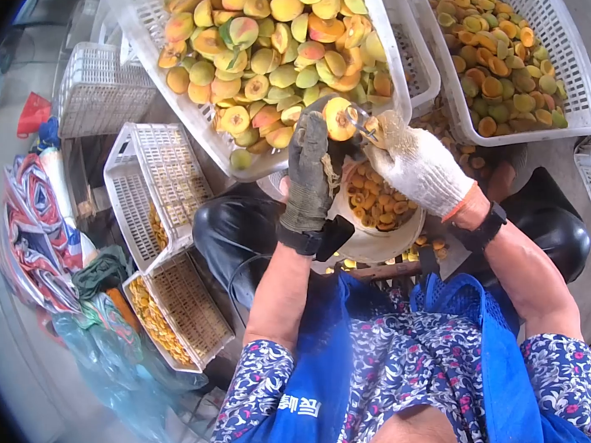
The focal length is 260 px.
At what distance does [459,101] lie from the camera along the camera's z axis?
0.342 meters

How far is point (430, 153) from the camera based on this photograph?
230mm

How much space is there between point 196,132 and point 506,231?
48.4cm

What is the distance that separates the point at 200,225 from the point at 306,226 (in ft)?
0.690

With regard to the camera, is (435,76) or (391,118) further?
(435,76)

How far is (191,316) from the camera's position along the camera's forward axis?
101.5 centimetres

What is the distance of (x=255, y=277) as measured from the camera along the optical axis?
0.420m

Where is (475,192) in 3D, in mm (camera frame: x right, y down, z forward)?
(194, -32, 229)

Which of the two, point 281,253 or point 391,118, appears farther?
point 281,253

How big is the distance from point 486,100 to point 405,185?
0.378 meters

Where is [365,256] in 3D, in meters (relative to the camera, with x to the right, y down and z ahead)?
(0.163, 0.083, 0.589)

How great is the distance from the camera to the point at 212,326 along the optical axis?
108.7 centimetres

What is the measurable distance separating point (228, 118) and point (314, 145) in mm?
228

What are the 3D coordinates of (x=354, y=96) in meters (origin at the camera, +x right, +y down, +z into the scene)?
(0.097, -0.225, 0.412)

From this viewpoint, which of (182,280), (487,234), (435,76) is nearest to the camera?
(487,234)

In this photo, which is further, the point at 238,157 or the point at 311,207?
the point at 238,157

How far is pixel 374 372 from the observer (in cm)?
22.4

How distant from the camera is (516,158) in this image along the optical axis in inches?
19.08

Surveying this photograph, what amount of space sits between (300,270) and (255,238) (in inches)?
4.89

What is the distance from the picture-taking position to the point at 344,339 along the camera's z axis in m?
0.250

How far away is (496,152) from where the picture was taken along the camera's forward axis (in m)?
0.513

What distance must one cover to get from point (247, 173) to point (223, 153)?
0.061 meters

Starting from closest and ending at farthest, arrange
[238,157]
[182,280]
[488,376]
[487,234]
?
[488,376]
[487,234]
[238,157]
[182,280]
